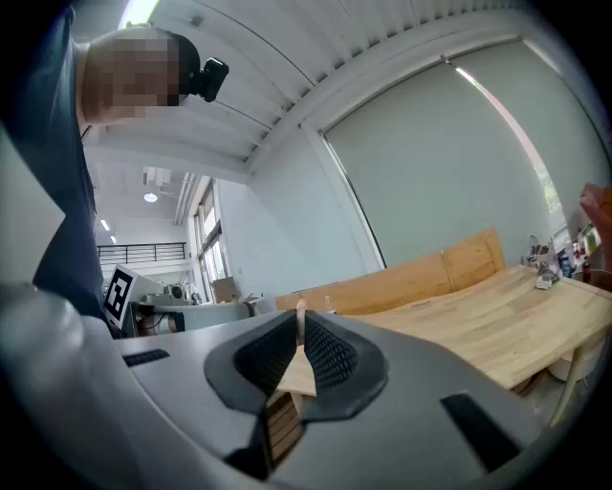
**Question:** Tell me: point (280, 299) or point (333, 288), which is nearer the camera?
**Answer:** Point (333, 288).

**Question:** Please report the distance between the lens and point (205, 206).
**Answer:** 4870 millimeters.

**Question:** Range to point (367, 278)?
**Answer:** 1017 millimeters.

